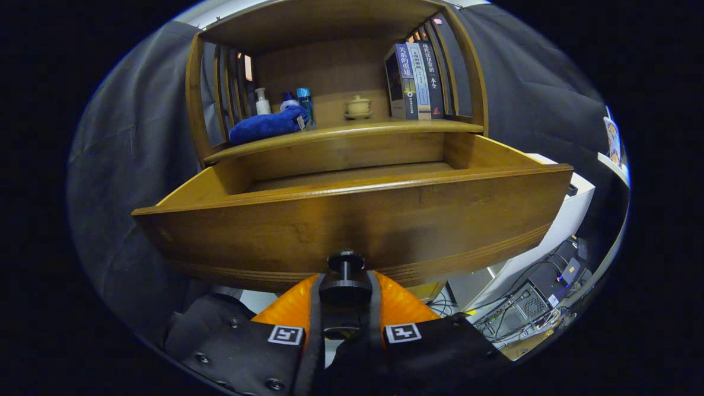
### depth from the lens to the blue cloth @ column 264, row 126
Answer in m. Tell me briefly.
Looks like 0.406 m.

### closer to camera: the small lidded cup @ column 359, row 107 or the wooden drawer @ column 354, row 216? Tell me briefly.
That's the wooden drawer.

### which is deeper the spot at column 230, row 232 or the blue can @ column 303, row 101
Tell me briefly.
I think the blue can @ column 303, row 101.

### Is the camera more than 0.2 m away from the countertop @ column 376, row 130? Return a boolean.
true

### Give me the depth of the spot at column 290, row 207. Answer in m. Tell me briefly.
I'd estimate 0.121 m.

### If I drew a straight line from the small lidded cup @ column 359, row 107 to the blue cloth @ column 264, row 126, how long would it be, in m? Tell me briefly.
Just about 0.275 m.

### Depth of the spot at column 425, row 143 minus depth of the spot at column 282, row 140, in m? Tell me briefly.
0.097 m, approximately.

